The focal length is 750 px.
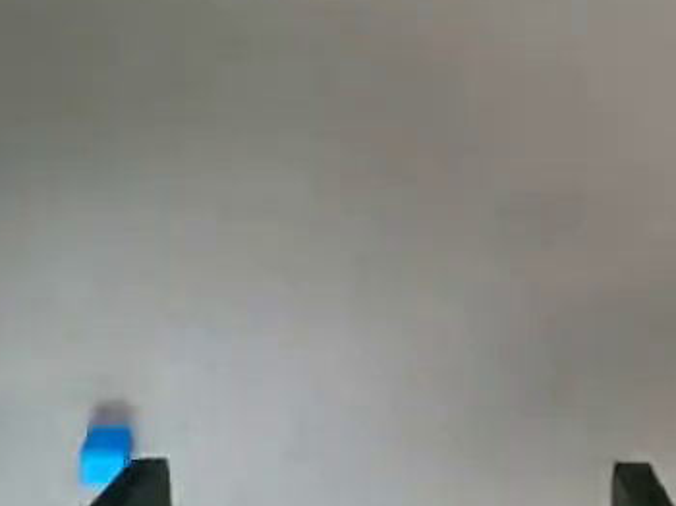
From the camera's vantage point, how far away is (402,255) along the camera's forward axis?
1.185ft

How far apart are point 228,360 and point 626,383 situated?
21.5cm

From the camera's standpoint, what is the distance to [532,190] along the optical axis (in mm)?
348

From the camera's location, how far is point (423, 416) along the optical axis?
0.403m

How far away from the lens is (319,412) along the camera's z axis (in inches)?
15.73

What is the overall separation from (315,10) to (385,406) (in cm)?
20.5

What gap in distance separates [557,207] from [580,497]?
18.6cm

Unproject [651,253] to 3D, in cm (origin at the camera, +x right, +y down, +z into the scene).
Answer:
(16.1, 0.1, 36.7)

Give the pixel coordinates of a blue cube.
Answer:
(107, 454)

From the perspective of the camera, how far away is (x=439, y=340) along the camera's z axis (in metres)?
0.384

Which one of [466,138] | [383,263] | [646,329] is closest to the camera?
[466,138]

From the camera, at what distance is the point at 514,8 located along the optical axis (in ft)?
1.015

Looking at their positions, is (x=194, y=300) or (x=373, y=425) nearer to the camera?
(x=194, y=300)

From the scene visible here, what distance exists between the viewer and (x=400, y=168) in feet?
1.118

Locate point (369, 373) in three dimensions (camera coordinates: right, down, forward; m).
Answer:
(0.017, 0.062, 0.390)

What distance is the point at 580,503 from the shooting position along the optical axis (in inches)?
16.96

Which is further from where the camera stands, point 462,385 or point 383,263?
point 462,385
